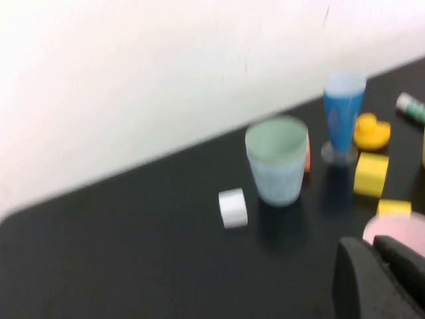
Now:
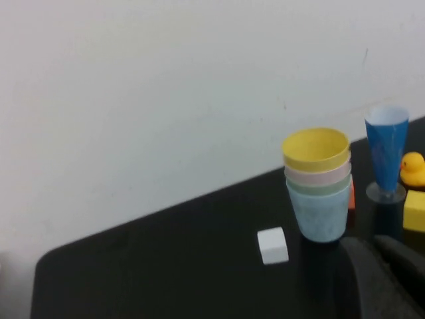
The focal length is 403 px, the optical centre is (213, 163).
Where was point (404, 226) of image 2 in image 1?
[355, 189]
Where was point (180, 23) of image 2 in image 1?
out of view
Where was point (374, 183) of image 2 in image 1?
[329, 143]
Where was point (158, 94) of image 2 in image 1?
[114, 54]
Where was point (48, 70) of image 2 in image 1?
out of view
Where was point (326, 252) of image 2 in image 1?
[282, 215]
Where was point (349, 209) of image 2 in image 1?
[305, 173]
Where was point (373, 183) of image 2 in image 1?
[328, 143]
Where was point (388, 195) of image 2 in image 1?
[341, 157]
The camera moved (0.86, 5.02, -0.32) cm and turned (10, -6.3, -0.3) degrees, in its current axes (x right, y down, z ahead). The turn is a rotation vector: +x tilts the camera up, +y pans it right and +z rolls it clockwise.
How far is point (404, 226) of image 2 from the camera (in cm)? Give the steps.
Same point in image 1: (355, 189)
Lens distortion: small
With the camera's turn undone = (355, 189) rotated by (-10, 6.3, 0.3) degrees = (412, 265)
Disparity in y = 265 - 226 = 39 px
Pixels from centre = 265 - 163 = 102 px
Depth = (focal length * move down - pixels from centre * move ahead) / disparity = (403 * 5.02 - 102 * (-0.32)) / 39 = (2023.06 - (-32.64)) / 39 = 2055.7 / 39 = 52.7 cm
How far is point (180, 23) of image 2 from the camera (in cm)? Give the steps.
Same point in image 1: out of view, so can't triangulate
Depth by eye: about 55.3 cm
